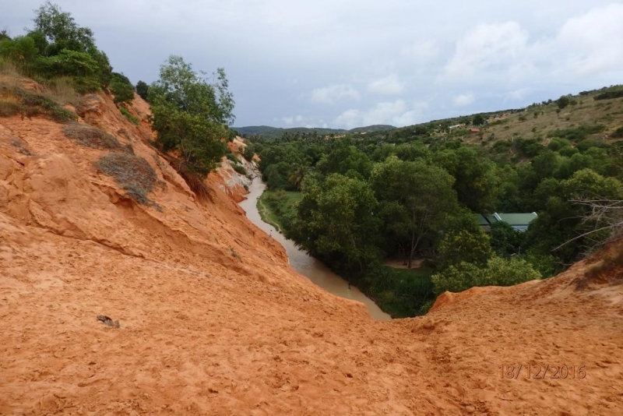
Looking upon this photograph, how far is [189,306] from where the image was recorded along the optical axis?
23.4 ft

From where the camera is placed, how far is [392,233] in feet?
94.3

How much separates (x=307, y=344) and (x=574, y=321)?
5.40 m

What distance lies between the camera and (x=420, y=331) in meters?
8.64

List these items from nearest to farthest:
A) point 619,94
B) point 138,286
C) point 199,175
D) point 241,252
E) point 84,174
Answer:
1. point 138,286
2. point 84,174
3. point 241,252
4. point 199,175
5. point 619,94

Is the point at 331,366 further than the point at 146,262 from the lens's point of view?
No

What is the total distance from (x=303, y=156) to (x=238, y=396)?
226ft

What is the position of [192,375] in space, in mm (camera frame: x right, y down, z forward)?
(-1584, 2238, 4773)

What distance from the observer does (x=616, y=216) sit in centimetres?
891

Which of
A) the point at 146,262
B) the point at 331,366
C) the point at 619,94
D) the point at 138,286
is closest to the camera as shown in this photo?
the point at 331,366

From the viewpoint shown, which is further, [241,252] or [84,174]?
[241,252]

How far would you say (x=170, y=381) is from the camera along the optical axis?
15.0ft

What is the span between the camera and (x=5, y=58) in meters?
16.2

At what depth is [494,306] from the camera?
10164mm

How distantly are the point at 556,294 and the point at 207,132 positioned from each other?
18230 mm

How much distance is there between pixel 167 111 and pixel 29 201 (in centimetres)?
1411

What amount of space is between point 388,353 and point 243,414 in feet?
10.9

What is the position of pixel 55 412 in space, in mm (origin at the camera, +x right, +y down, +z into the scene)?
(-2628, 2100, 3678)

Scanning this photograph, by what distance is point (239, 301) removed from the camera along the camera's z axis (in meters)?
8.28

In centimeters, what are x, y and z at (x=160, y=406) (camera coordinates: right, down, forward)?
(-174, 228, 411)

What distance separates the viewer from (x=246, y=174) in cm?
6425

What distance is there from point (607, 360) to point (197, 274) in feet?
27.5
